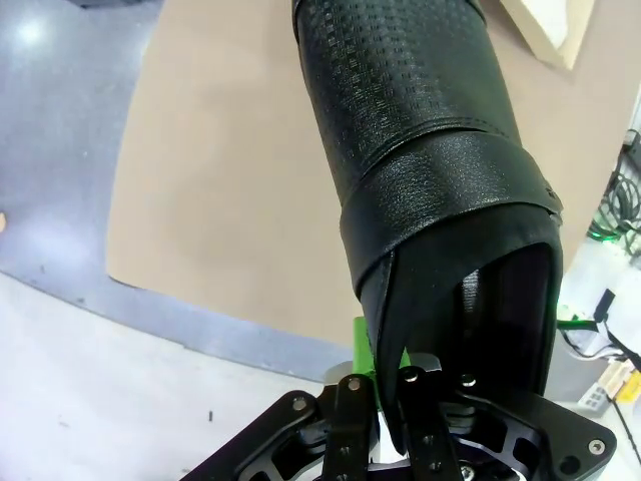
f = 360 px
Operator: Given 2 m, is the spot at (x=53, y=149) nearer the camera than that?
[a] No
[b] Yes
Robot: [b]
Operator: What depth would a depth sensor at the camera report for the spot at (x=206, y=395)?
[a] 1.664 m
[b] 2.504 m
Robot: [a]
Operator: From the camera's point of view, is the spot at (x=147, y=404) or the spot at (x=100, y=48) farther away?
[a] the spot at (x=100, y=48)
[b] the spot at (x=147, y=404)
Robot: [b]
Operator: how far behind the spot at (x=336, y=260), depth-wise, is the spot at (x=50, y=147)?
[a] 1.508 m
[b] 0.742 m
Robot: [b]
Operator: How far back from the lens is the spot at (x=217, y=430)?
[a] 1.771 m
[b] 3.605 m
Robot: [a]
